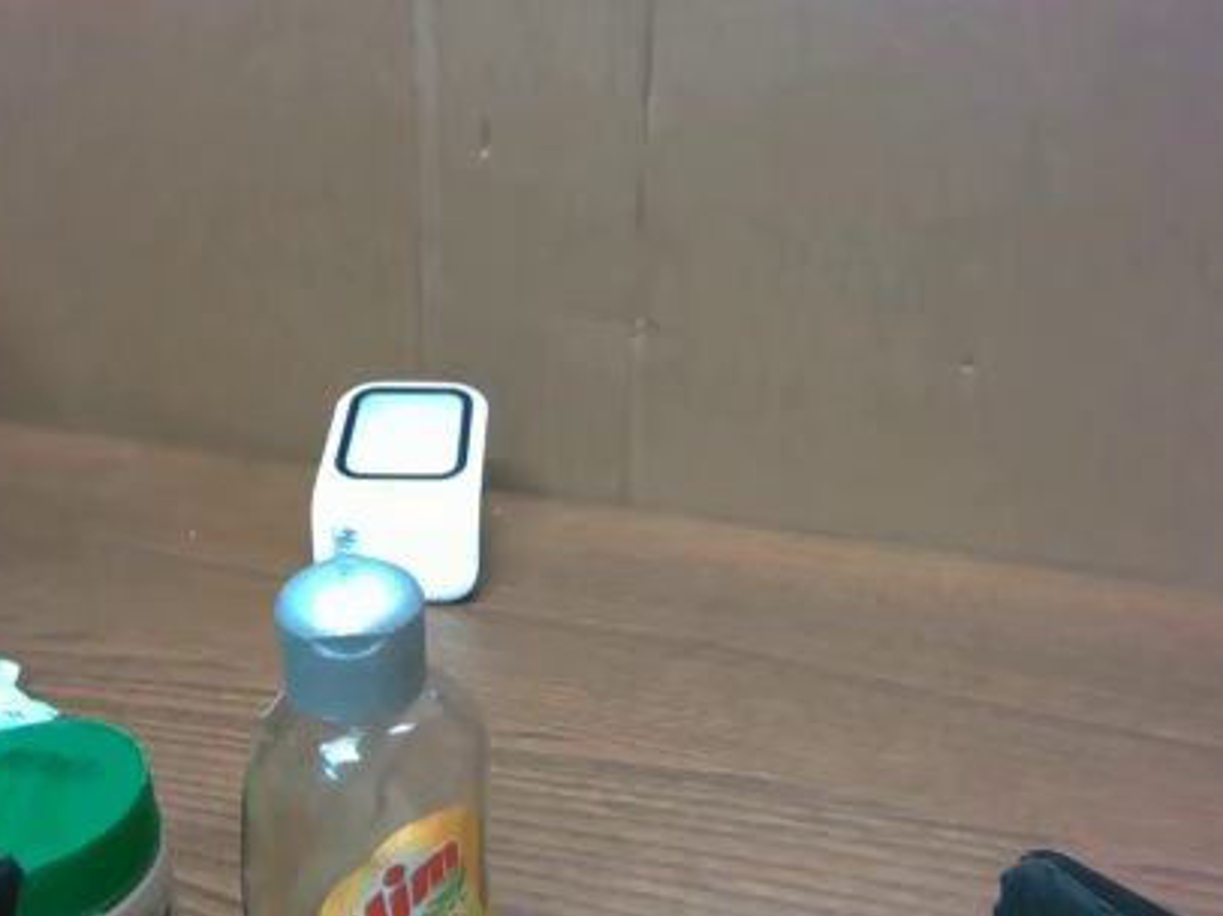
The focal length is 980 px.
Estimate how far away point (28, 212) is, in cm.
74.0
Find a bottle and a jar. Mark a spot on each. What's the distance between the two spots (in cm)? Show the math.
Bottle: pixel (369, 905), depth ≈ 21.2 cm
Jar: pixel (40, 793), depth ≈ 26.2 cm
Offset across the image ≈ 9.8 cm
Depth offset = 26.2 - 21.2 = 5.0 cm
Straight-line distance = sqrt(offset across the image^2 + depth offset^2) = sqrt(9.8^2 + 5.0^2) = 11.0 cm
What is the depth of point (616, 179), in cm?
57.5
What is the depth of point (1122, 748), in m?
0.419
